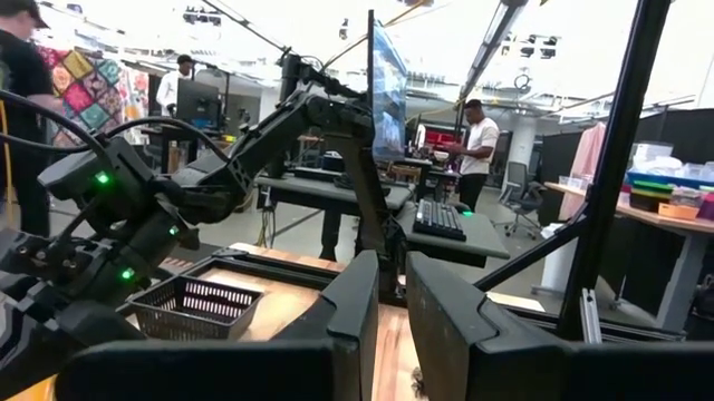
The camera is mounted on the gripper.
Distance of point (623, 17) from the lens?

156.6 inches

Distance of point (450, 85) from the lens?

187.9 inches

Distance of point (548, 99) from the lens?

183.5 inches

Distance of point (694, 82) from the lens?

124.9 inches

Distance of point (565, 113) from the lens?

184.8 inches

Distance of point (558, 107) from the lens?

183.8 inches

